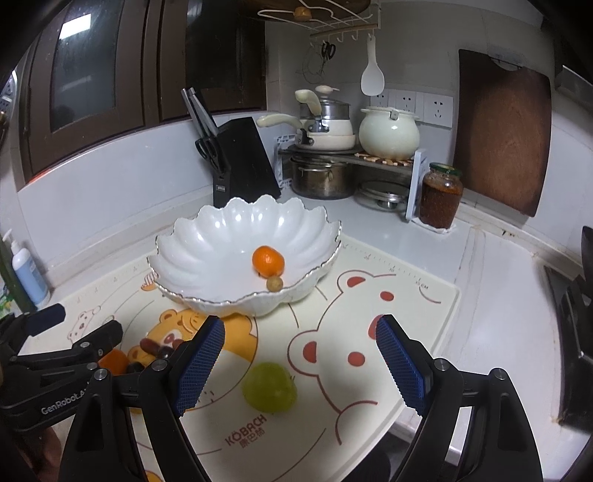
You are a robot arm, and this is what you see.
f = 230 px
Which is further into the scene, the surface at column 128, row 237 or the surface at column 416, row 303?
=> the surface at column 128, row 237
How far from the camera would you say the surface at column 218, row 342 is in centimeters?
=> 10.8 cm
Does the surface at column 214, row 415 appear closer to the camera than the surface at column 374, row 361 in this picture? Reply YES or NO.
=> YES
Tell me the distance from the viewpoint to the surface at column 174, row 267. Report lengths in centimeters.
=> 31.2 cm
